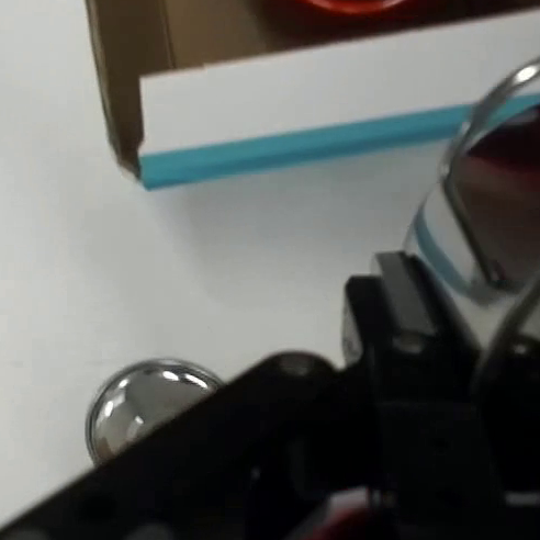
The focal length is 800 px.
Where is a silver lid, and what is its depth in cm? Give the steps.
Position in the image: (155, 386)
Opposite edges: (87, 433), (192, 364)
Apparent span = sqrt((192 - 87)^2 + (433 - 364)^2) = 126 px
Physical span: about 7.5 cm
Distance from the camera = focal length * physical span / apparent span = 800 * 7.5 / 126 = 47.6 cm
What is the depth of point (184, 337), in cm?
44.3
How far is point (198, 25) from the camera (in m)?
0.396
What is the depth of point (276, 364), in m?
0.119
